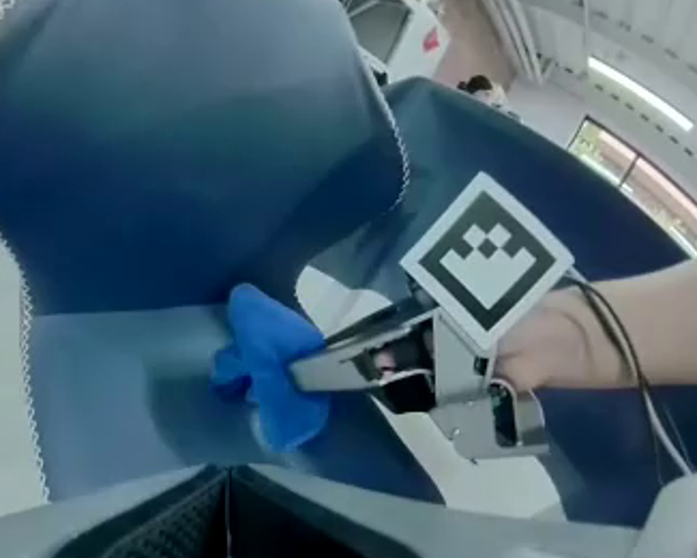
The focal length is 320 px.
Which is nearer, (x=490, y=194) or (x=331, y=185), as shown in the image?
(x=490, y=194)

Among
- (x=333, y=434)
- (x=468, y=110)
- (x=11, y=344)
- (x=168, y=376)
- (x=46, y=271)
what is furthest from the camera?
(x=11, y=344)

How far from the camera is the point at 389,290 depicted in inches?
20.26

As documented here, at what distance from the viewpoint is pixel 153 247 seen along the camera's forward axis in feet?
0.89

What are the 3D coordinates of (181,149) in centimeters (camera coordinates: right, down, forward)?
(-13.2, -11.4, 24.0)

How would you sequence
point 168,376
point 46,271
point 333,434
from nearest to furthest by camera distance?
point 46,271 < point 168,376 < point 333,434

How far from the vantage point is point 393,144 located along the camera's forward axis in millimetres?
426

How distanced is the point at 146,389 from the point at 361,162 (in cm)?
35.2

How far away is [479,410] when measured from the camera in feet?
0.68

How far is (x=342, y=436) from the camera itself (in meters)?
0.35

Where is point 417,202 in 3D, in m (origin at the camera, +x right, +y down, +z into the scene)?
(0.095, -0.103, 0.465)

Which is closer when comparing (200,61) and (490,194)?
(490,194)

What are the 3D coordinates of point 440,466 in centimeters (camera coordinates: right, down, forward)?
(35.0, 62.1, 105.9)

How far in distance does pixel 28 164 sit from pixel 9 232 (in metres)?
0.06

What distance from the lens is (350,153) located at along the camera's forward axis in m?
0.39

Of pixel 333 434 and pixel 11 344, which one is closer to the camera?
pixel 333 434

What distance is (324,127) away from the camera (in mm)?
350

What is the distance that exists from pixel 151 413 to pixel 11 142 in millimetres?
247

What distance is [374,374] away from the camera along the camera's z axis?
223 millimetres

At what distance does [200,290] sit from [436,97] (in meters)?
0.40

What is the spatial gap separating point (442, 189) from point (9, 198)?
1.526 feet

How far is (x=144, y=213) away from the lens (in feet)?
0.80

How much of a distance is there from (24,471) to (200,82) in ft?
2.40
